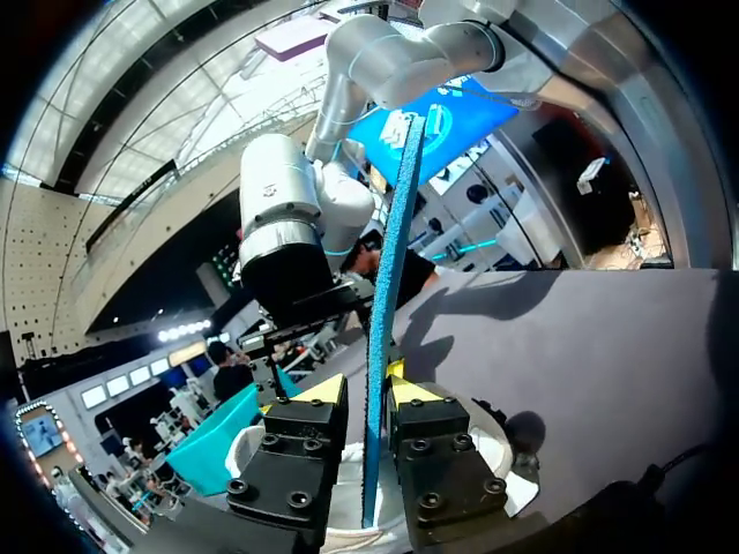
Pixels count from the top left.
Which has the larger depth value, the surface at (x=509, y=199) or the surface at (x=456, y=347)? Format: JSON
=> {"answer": "surface at (x=509, y=199)"}
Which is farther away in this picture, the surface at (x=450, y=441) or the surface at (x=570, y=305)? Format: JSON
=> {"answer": "surface at (x=570, y=305)"}
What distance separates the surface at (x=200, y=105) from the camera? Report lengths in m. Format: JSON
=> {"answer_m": 3.6}
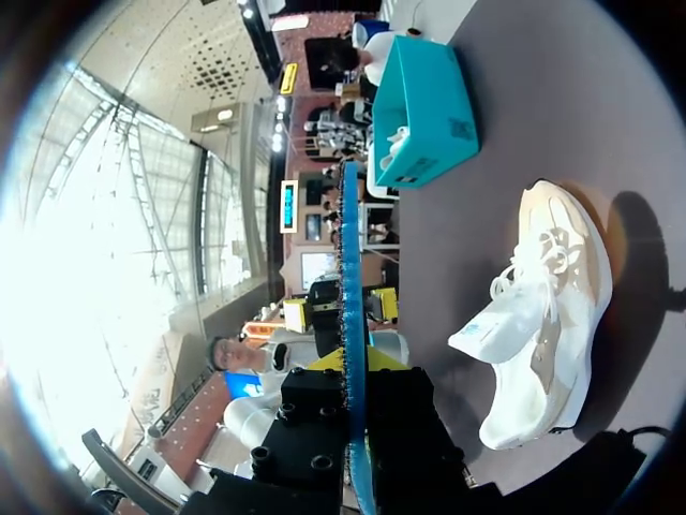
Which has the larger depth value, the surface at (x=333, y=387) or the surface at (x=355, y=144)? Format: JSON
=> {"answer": "surface at (x=355, y=144)"}
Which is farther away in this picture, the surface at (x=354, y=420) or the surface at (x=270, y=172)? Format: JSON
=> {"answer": "surface at (x=270, y=172)"}
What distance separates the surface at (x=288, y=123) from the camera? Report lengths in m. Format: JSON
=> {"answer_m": 5.2}
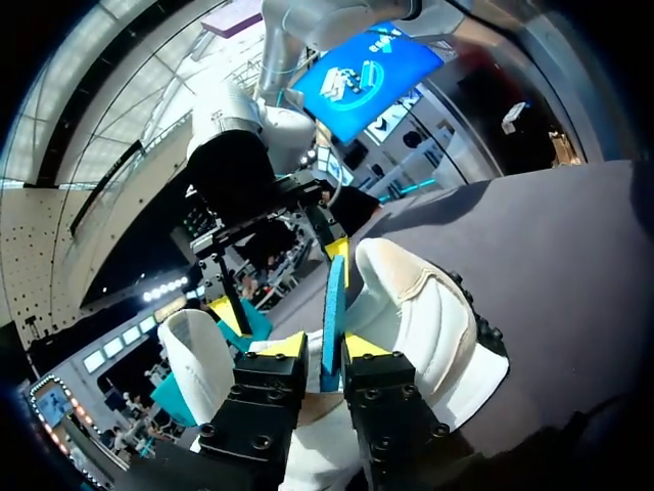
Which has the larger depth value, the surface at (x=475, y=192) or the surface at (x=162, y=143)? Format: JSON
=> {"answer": "surface at (x=162, y=143)"}
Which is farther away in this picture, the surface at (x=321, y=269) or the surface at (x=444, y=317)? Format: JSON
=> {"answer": "surface at (x=321, y=269)"}
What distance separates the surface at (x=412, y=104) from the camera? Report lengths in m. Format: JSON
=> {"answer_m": 2.6}
